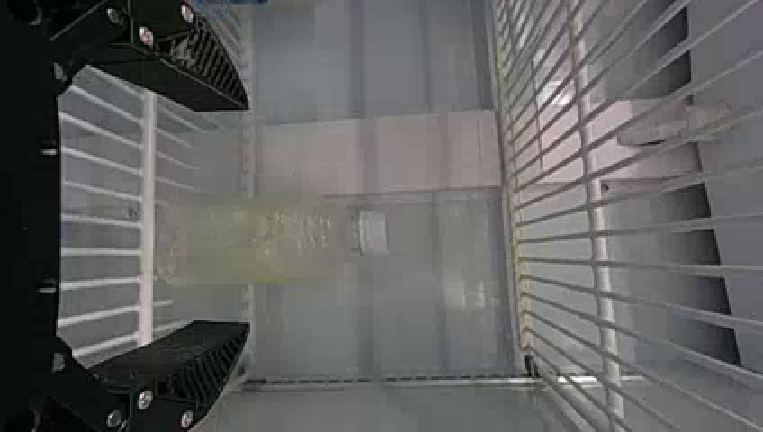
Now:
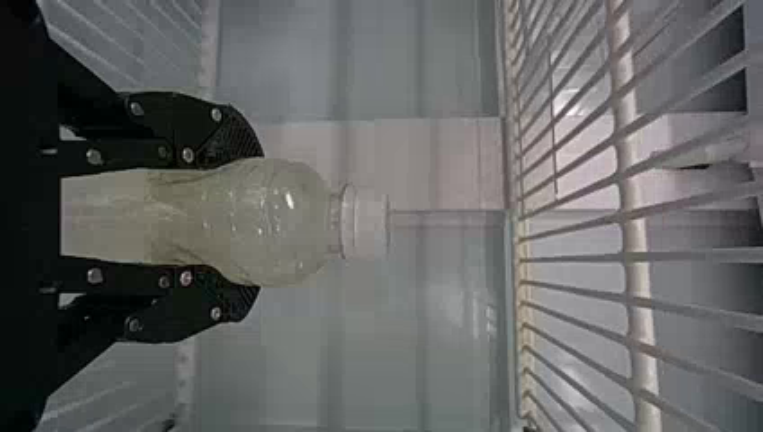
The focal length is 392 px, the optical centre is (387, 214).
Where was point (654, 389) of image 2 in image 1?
[608, 291]
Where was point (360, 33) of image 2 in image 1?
[373, 43]
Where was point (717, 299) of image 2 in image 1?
[674, 249]
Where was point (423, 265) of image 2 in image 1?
[437, 235]
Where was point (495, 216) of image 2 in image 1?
[494, 191]
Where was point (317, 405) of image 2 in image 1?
[356, 354]
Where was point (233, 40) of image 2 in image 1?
[264, 53]
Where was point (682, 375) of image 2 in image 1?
[649, 310]
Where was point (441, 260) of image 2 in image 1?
[452, 229]
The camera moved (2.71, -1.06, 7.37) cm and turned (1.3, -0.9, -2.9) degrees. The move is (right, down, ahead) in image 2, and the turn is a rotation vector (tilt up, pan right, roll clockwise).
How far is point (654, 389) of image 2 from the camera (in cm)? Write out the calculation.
Match in image 1: (608, 291)
Lens distortion: small
With the camera's turn undone = (608, 291) rotated by (-1.3, 0.9, 2.9) degrees = (613, 312)
Shift in y = 312 - 389 = -77 px
Pixels from centre = 312 - 214 = 98 px
Depth = (focal length · move down - pixels from centre · move ahead) / shift = (392 · (-1.06) - 98 · 7.37) / (-77) = (-415.52 - 722.26) / (-77) = -1137.78 / (-77) = 14.8 cm
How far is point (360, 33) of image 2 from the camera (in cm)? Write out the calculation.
Match in image 1: (373, 43)
Lens distortion: small
With the camera's turn undone = (373, 43) rotated by (-1.3, 0.9, 2.9) degrees = (388, 53)
Shift in x = 388 - 360 = 28 px
Pixels from centre = 388 - 387 = 1 px
Depth = (focal length · move right - pixels from centre · move ahead) / shift = (392 · 2.71 - 1 · 7.37) / 28 = (1062.32 - 7.37) / 28 = 1054.95 / 28 = 37.7 cm
